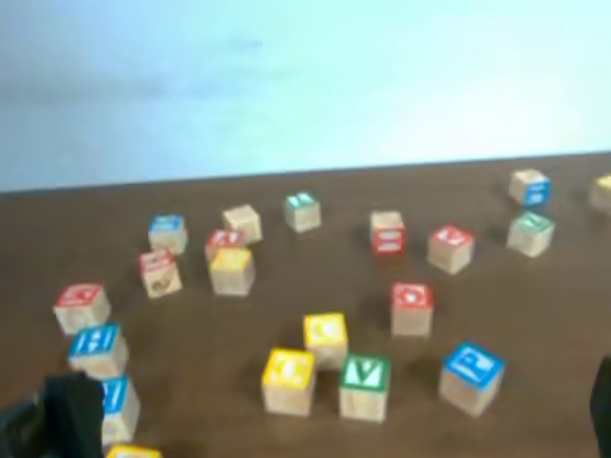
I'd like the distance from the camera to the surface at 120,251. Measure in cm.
approximately 50.9 cm
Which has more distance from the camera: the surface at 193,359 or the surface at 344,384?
the surface at 193,359
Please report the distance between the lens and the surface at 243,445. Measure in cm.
approximately 30.8 cm
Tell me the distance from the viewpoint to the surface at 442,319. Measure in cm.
approximately 39.0 cm
